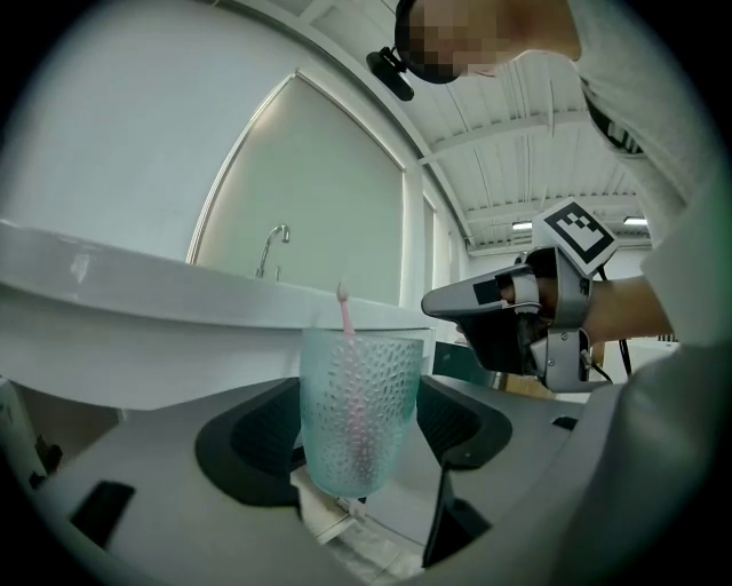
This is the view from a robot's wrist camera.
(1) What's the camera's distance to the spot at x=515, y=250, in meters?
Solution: 3.063 meters
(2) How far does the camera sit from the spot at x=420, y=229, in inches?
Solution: 66.1 inches
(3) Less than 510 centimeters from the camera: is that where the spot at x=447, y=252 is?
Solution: Yes
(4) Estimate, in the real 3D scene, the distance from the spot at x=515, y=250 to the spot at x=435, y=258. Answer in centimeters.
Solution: 243.8 centimeters
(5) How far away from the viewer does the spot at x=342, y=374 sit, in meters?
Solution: 0.072 meters
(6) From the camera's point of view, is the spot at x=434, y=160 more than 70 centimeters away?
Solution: Yes
